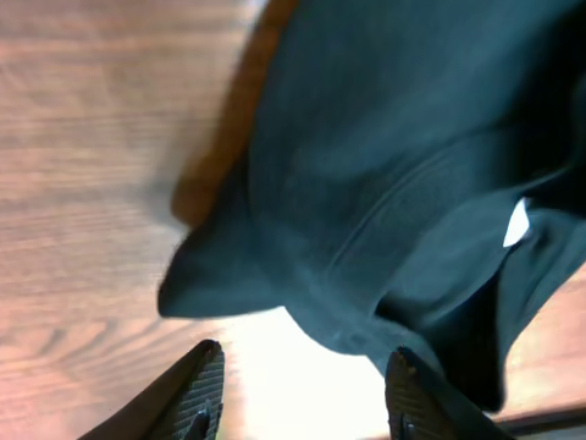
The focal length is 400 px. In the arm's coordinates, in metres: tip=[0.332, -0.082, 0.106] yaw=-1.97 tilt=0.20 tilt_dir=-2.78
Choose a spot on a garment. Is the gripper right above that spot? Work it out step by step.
Garment: at (448, 109)
Spot straight below the gripper: (282, 214)
Gap right in the picture ~ 0.058 m
Gap up in the picture ~ 0.037 m
Picture right, in the arm's axes = (cos(yaw), sin(yaw)) = (cos(-1.97), sin(-1.97)) = (-0.389, -0.921)
Picture up, in the arm's axes = (-sin(yaw), cos(yaw)) = (0.921, -0.389)
Move = gap right * picture right + gap up * picture up = 0.058 * (-0.389, -0.921) + 0.037 * (0.921, -0.389) = (0.012, -0.068) m
New position = tip + move = (0.332, -0.082) + (0.012, -0.068) = (0.344, -0.150) m
Length of the move = sqrt(0.012**2 + (-0.068)**2) = 0.069 m
Lined up (within 0.02 m)? 0.069 >= 0.02, so no
